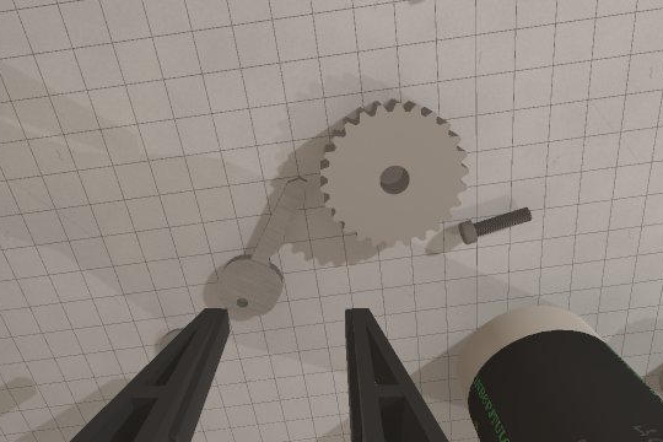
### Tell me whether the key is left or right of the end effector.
Left.

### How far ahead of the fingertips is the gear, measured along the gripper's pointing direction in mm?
Approx. 37mm.

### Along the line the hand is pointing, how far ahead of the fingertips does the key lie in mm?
Approx. 44mm.

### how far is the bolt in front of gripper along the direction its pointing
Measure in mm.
Approx. 43mm.

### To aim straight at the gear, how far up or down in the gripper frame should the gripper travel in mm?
Up 32mm.

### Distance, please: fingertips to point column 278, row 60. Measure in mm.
Approx. 74mm.

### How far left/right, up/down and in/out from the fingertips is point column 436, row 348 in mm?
Right 51mm, down 48mm, forward 49mm.

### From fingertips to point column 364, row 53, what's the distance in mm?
Approx. 78mm.

